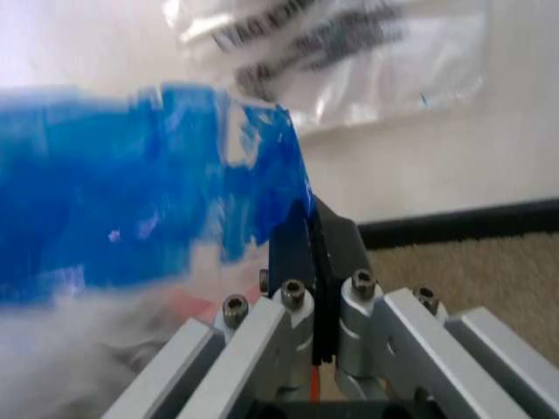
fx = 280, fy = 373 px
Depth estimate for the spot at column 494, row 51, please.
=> Around 28.6cm.
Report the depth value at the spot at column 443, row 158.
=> It's about 37.0cm away.
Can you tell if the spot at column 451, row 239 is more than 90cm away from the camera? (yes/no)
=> No.
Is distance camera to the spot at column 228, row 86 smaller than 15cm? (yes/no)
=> No.
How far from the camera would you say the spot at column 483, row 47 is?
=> The depth is 25.3cm.
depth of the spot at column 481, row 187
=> I'd say 38.1cm.
